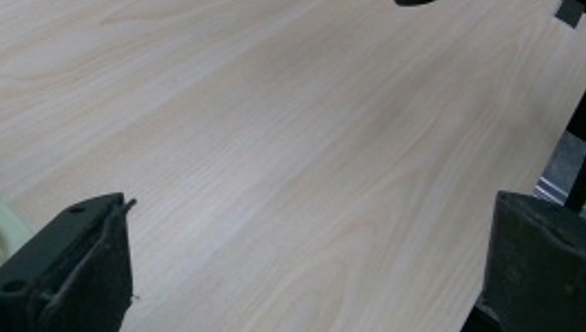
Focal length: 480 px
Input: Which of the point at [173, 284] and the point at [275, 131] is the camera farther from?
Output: point at [275, 131]
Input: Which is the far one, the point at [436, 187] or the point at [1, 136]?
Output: point at [436, 187]
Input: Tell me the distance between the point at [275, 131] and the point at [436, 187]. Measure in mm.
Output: 98
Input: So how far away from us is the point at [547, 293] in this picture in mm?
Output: 79
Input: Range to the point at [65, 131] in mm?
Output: 233
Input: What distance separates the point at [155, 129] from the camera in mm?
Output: 249
